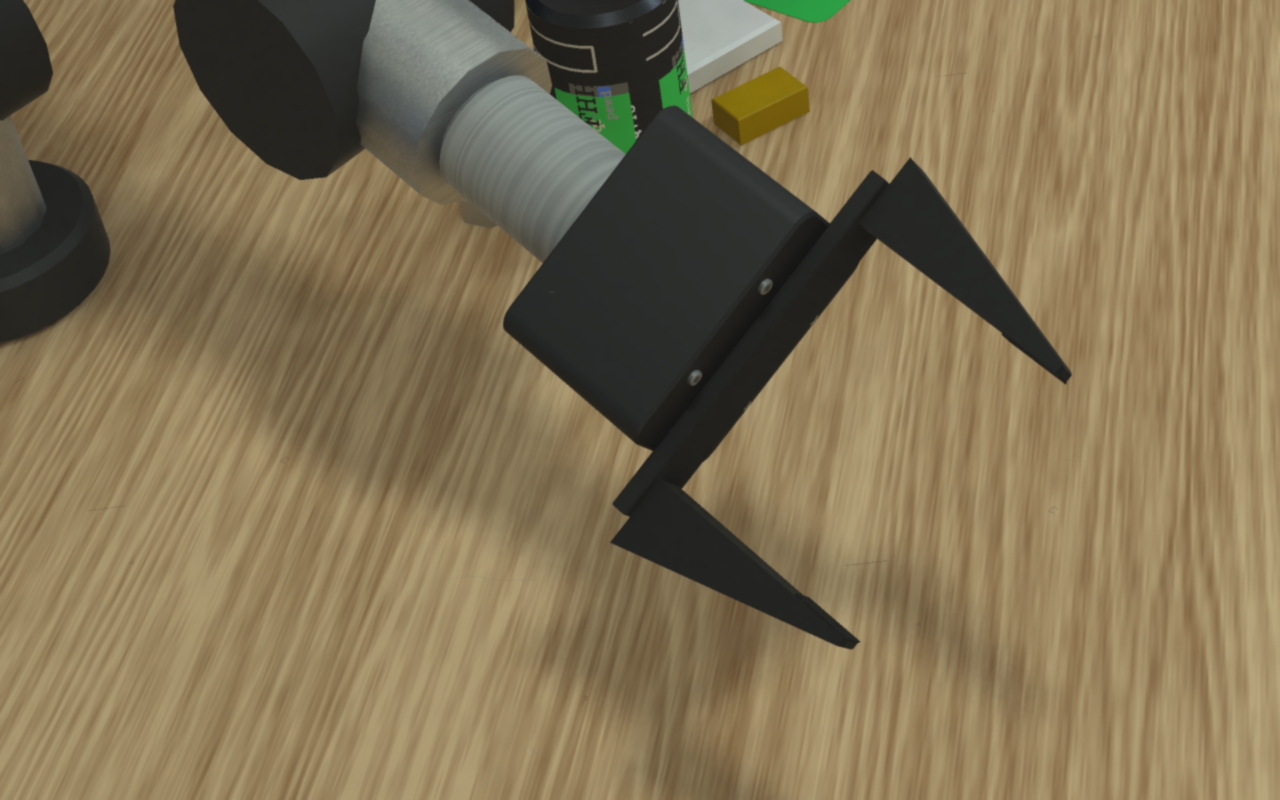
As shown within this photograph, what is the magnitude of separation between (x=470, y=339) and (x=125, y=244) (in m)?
0.196

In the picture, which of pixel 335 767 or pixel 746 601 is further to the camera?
pixel 335 767

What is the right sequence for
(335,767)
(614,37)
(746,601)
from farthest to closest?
(614,37)
(335,767)
(746,601)

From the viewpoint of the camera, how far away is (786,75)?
1050mm

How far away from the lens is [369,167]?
1.063 metres

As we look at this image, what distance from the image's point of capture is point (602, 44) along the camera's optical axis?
0.922m

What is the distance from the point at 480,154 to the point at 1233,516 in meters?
0.339

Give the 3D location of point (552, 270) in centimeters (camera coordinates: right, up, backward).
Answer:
(-2.7, 3.9, -65.7)

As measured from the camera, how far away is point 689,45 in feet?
3.541

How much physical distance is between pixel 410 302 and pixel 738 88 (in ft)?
0.642

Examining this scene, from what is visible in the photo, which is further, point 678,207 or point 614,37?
point 614,37

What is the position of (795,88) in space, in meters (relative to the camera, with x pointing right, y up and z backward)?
(0.075, 0.150, -1.041)

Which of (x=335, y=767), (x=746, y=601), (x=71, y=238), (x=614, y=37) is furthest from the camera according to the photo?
(x=71, y=238)

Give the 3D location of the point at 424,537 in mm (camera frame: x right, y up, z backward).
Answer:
(-87, -56, -876)

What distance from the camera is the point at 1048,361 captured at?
617mm

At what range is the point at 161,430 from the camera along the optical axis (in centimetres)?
94.2

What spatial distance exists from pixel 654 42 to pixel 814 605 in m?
0.367

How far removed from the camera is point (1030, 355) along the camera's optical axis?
0.619m

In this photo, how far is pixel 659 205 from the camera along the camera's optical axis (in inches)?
25.46

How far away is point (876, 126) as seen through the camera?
103.8 centimetres

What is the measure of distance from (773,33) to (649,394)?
49.2cm

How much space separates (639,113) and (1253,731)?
37.5cm

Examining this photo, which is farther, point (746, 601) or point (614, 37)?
point (614, 37)
